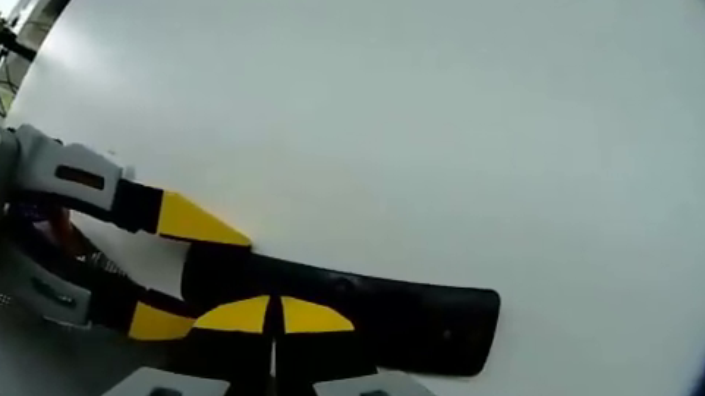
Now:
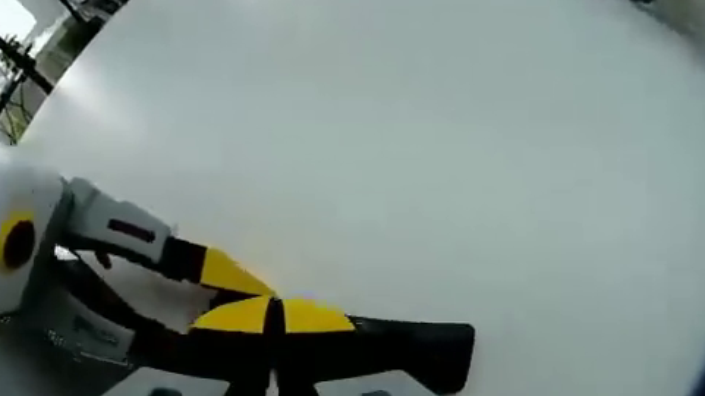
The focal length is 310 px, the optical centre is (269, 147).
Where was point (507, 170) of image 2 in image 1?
[529, 100]
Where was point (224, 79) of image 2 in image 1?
[204, 15]
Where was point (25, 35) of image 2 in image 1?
[10, 11]
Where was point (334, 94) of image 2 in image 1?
[325, 17]
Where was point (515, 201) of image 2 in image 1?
[540, 136]
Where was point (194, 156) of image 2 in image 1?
[174, 99]
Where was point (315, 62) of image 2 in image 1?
out of view
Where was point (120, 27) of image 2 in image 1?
out of view
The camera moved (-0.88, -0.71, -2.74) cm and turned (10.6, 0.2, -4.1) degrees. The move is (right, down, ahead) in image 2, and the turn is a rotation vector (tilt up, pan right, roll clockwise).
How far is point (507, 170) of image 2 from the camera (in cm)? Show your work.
Same point in image 1: (529, 100)
Lens distortion: too large to triangulate
Estimated depth ≈ 14.7 cm
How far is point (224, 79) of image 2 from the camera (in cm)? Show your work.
Same point in image 1: (204, 15)
Lens distortion: too large to triangulate
Estimated depth ≈ 31.2 cm
